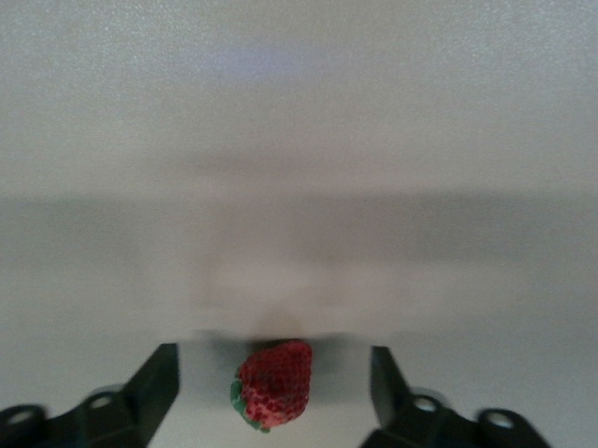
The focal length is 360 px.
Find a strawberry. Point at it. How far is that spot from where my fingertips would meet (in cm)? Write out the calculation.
Where the fingertips would meet: at (277, 356), depth ≈ 16.4 cm
Strawberry: at (271, 386), depth ≈ 15.0 cm
Ahead = object depth − fingertip depth = 15.0 − 16.4 = -1.4 cm
Right of the fingertips ≈ -0.2 cm
Down from the fingertips ≈ 0.8 cm
Distance = √(ahead² + right² + down²) = √((-1.4)² + (-0.2)² + 0.8²) = 1.6 cm
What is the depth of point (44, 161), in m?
0.145
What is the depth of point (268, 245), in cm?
15.5
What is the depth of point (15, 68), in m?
0.136
